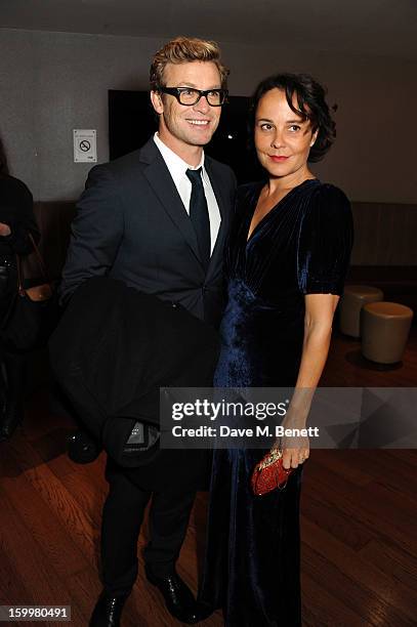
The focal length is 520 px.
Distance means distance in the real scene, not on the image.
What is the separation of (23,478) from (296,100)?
2202mm

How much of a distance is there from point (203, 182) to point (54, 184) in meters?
4.01

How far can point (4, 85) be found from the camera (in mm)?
4887

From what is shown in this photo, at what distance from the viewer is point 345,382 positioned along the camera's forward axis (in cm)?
399

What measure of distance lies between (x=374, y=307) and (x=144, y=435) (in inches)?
138

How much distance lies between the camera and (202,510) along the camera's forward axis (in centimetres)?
246

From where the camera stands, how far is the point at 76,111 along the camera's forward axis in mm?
5156

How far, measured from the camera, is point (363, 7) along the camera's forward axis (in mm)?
3832

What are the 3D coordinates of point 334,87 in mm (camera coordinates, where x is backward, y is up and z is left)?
(-5875, 2528, -1410)

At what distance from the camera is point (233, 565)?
1.65 metres

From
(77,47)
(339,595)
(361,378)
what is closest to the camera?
(339,595)

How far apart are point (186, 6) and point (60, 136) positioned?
1.86 m

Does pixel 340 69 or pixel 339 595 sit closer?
pixel 339 595

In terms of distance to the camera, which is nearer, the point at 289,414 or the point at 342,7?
the point at 289,414

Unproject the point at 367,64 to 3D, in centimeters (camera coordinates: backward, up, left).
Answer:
(-590, 280, -178)

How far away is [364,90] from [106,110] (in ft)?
9.61

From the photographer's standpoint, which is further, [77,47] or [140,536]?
[77,47]

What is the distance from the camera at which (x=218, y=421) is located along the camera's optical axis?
163 cm

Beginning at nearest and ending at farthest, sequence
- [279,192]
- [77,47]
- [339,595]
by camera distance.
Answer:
[279,192]
[339,595]
[77,47]

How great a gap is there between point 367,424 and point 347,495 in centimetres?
82

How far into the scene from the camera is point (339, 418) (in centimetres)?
342

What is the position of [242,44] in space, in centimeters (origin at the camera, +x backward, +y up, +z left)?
(-546, 280, -35)

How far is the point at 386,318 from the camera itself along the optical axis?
4.23 m
